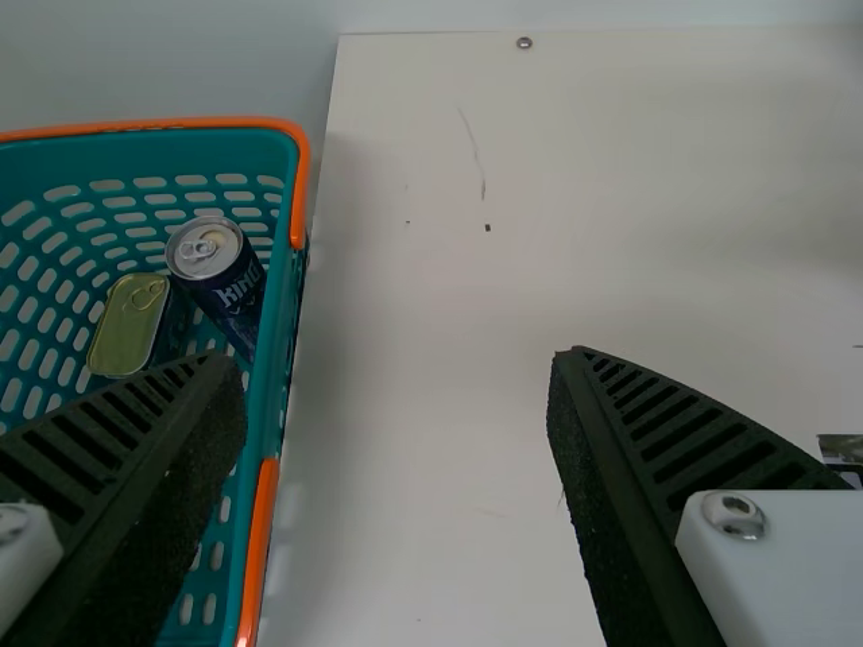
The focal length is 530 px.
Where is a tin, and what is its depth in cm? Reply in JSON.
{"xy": [144, 317], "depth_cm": 46.5}
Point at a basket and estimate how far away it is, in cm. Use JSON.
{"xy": [95, 201], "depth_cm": 43.3}
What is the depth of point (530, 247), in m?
0.374
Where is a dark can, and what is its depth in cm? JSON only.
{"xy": [211, 256], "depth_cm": 36.4}
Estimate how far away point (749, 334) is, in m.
0.338
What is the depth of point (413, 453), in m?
0.311
